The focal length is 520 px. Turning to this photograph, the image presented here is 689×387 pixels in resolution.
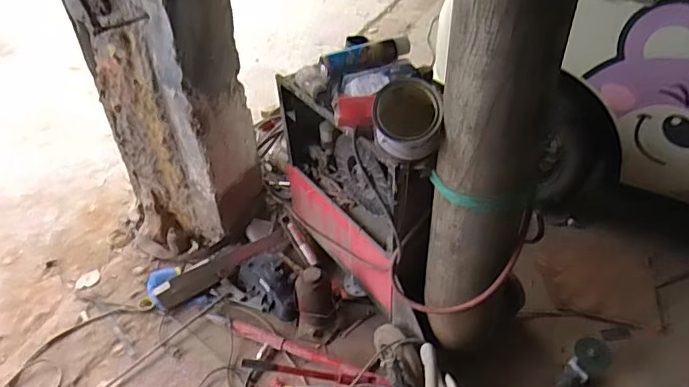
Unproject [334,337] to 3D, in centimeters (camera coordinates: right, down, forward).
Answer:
(-3.2, 47.6, 171.1)

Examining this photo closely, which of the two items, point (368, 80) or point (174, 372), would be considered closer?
point (368, 80)

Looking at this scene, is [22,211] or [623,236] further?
[22,211]

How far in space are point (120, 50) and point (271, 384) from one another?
3.602 ft

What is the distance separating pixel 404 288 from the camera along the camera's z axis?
57.26 inches

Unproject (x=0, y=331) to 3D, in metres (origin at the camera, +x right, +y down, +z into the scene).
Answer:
(-1.169, 0.469, 1.757)

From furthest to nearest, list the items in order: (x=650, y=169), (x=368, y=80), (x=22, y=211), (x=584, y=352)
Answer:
(x=22, y=211) → (x=650, y=169) → (x=584, y=352) → (x=368, y=80)

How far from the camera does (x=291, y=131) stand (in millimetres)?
1707

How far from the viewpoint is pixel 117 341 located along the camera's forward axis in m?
1.697

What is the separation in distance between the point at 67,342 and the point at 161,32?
1061 millimetres

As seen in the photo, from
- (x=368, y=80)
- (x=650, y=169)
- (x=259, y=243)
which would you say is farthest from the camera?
(x=259, y=243)

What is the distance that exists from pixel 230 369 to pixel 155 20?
1057mm

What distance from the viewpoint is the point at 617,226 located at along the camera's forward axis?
1.870 metres

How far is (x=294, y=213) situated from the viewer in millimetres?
1962

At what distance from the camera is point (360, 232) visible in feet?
5.152

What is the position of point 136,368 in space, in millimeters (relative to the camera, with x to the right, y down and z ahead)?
(-656, 551, 1632)

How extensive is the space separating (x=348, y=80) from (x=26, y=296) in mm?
1413

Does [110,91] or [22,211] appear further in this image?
[22,211]

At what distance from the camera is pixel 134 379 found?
63.42 inches

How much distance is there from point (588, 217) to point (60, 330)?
6.226 ft

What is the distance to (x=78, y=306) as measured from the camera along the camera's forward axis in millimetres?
1810

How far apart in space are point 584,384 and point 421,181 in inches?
31.60

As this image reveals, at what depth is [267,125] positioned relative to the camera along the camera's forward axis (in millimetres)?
2505
